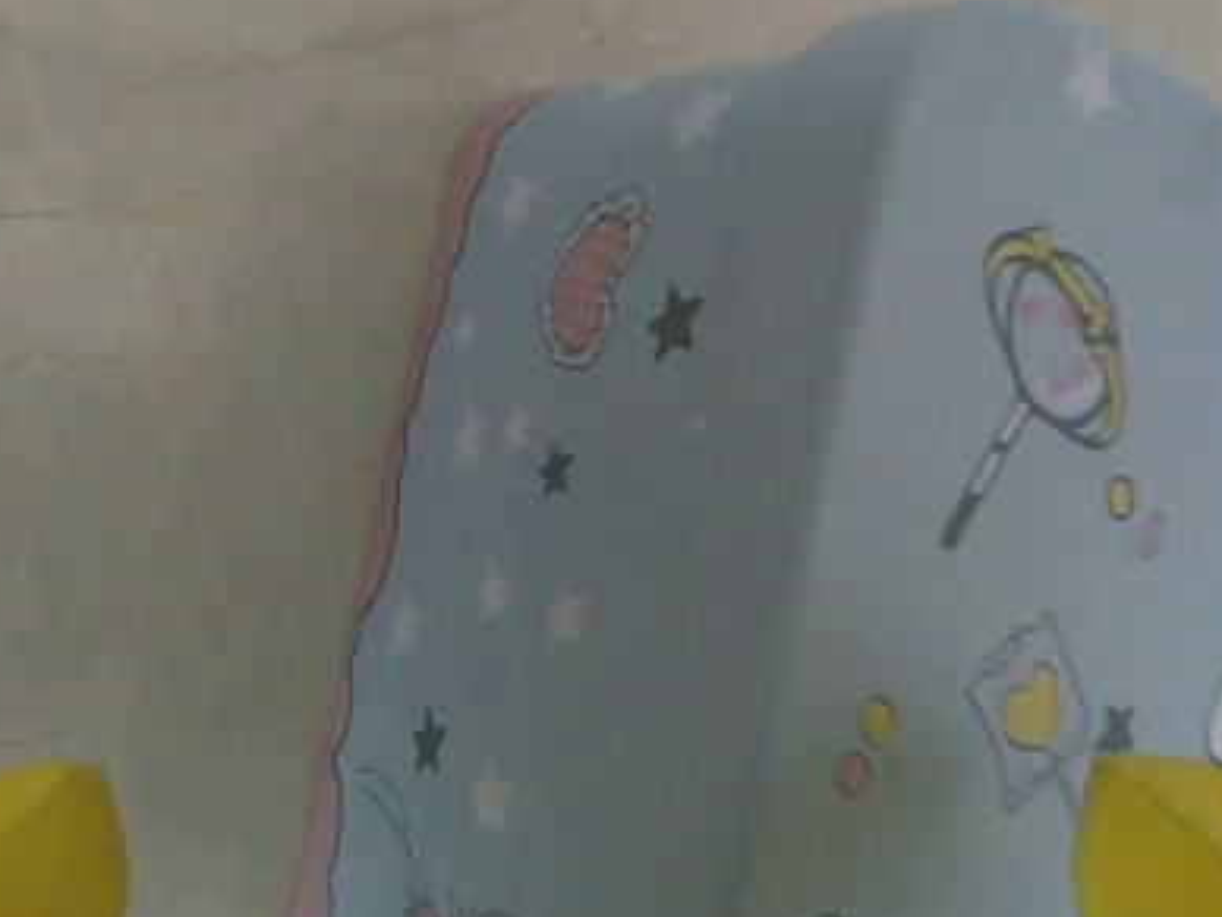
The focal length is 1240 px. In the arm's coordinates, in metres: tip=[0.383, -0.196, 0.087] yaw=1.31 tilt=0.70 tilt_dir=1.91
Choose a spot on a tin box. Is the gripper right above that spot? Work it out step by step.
Tin box: pixel (858, 546)
Where the gripper would land: (597, 825)
Gap right in the picture: about 0.009 m
Gap up in the picture: about 0.023 m
Picture right, in the arm's axes = (cos(yaw), sin(yaw)) = (cos(1.31), sin(1.31)) = (0.258, 0.966)
Picture up, in the arm's axes = (-sin(yaw), cos(yaw)) = (-0.966, 0.258)
Move = gap right * picture right + gap up * picture up = 0.009 * (0.258, 0.966) + 0.023 * (-0.966, 0.258) = (-0.020, 0.015) m
Target = tip + move = (0.383, -0.196) + (-0.020, 0.015) = (0.363, -0.181) m
Length of the move = sqrt((-0.020)^2 + 0.015^2) = 0.025 m
Lined up (within 0.02 m)? 0.025 >= 0.02, so no
